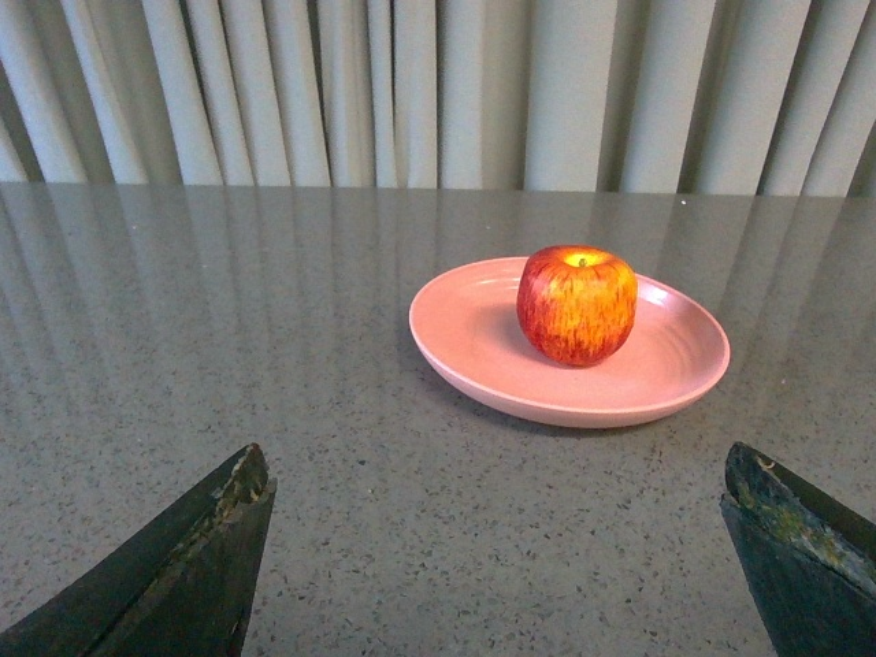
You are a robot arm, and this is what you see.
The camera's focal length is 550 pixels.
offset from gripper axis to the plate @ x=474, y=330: right 2 cm, down 11 cm
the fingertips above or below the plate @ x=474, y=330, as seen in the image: below
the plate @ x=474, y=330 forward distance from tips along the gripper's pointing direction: 25 cm
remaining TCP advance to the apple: 19 cm
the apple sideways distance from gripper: right 7 cm
